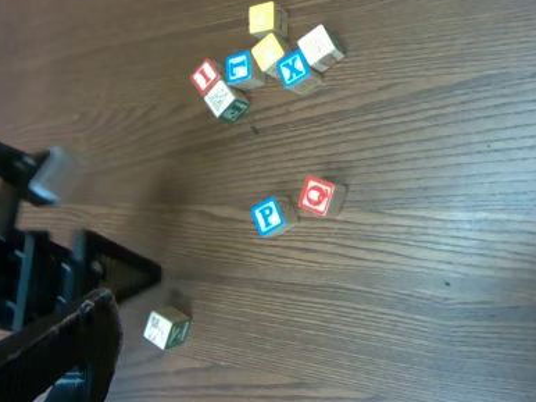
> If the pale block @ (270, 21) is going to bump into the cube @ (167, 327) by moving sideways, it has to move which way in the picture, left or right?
Left.
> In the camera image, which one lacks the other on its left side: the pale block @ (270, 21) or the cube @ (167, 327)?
The cube.
